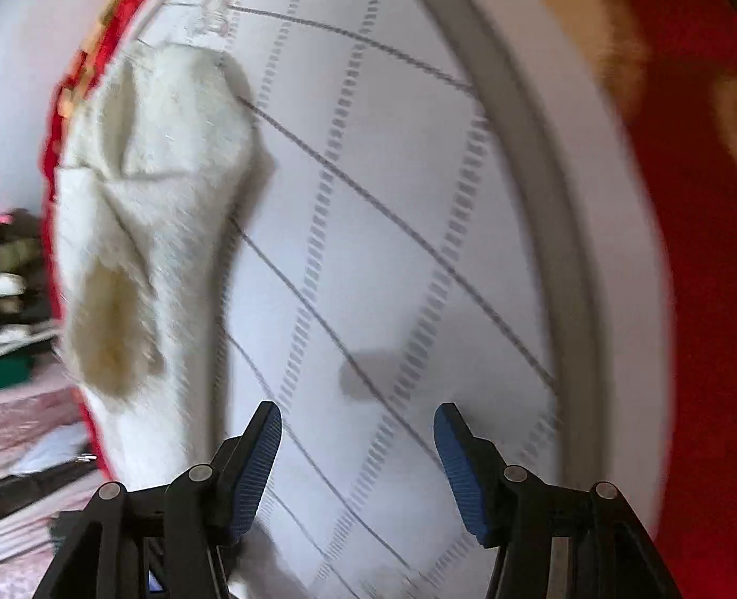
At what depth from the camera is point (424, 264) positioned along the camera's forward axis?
0.347ft

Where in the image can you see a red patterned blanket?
(721, 310)

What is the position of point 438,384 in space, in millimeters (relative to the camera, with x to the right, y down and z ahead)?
(25, 29, 109)

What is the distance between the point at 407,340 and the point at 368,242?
37 millimetres

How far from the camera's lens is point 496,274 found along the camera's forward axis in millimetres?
95

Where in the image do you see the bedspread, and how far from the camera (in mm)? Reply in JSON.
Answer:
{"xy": [386, 230], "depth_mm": 111}

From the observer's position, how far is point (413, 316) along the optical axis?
0.111 m

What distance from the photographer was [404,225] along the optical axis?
0.351 ft

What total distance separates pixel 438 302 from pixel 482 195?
38mm

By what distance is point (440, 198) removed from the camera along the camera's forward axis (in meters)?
0.099

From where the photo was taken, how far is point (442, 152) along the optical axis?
96 millimetres

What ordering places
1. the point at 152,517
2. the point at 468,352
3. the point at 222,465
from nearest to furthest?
1. the point at 152,517
2. the point at 222,465
3. the point at 468,352

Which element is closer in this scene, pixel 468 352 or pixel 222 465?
pixel 222 465

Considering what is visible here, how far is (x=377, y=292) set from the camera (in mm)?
116

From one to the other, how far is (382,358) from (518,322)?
0.051 meters

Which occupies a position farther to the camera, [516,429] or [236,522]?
[516,429]

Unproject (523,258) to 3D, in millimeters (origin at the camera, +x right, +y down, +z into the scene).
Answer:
(46, -13, 90)

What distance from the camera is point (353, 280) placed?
0.120 meters
